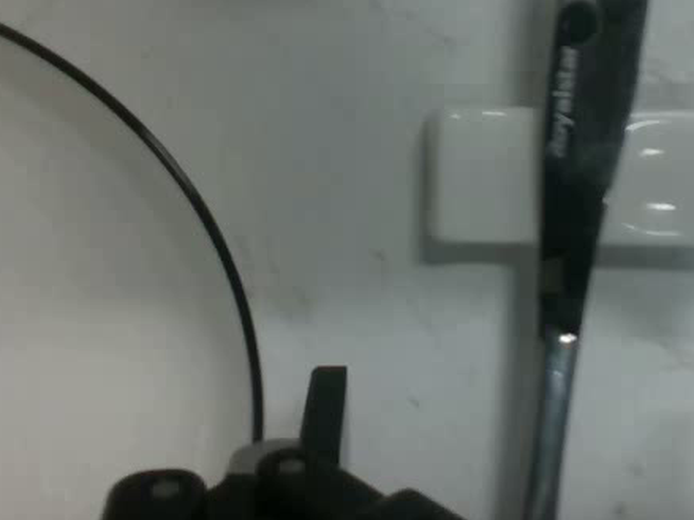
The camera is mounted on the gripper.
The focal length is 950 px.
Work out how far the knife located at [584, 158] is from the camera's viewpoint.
20 cm
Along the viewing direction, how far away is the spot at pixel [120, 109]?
21 cm
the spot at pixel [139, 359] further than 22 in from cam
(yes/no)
No
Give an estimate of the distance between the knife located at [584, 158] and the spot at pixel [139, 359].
11 cm
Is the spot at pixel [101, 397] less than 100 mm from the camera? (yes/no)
No
